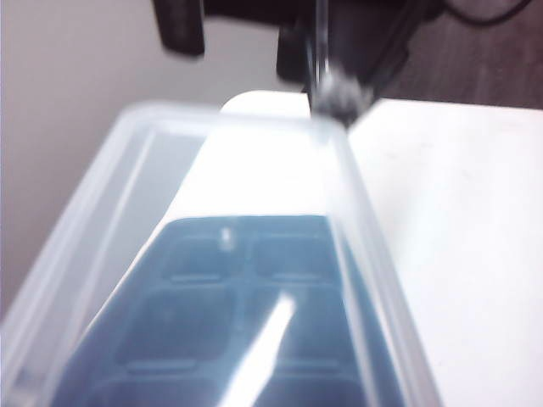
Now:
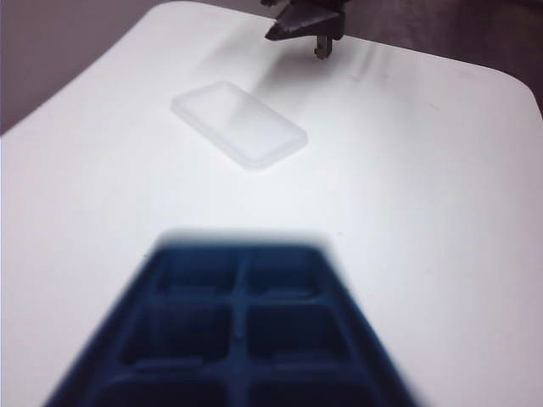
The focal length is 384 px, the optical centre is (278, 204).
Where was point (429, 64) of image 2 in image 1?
[470, 117]
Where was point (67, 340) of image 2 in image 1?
out of view
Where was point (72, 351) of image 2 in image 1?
out of view
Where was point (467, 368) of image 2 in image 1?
out of view
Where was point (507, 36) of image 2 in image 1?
out of view
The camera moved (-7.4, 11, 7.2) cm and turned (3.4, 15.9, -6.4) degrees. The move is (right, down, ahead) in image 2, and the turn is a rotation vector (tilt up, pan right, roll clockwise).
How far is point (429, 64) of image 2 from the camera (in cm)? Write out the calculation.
Match in image 1: (470, 117)
Lens distortion: small
Without the rotation = (470, 117) rotated by (-3.4, -15.9, 6.4) degrees = (355, 162)
Disparity in y = 162 - 64 = 98 px
Pixels from centre = 162 - 204 = -42 px
Depth = (focal length × move down - pixels from centre × move ahead) / disparity = (384 × 11 - (-42) × 7.2) / 98 = (4224 - (-302.4)) / 98 = 4526.4 / 98 = 46.2 cm
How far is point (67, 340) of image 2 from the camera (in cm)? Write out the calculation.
Match in image 1: out of view, so can't triangulate
Estimated depth ≈ 19.1 cm
